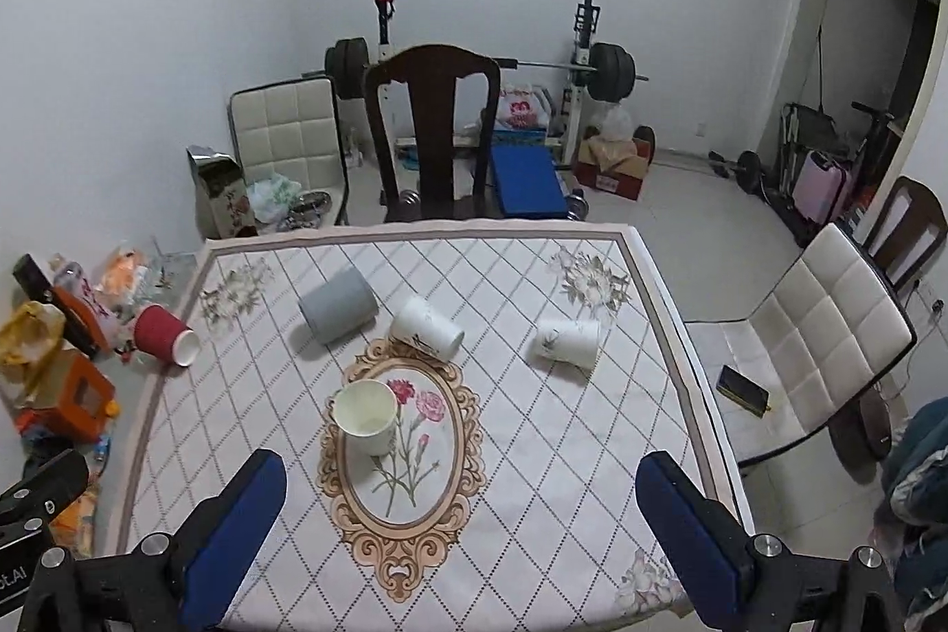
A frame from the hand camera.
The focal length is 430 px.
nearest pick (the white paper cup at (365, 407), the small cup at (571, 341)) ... The white paper cup.
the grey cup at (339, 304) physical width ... 105 millimetres.
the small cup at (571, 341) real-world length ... 91 millimetres.
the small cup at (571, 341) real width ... 58 millimetres.
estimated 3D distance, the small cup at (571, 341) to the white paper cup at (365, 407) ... 287 millimetres.
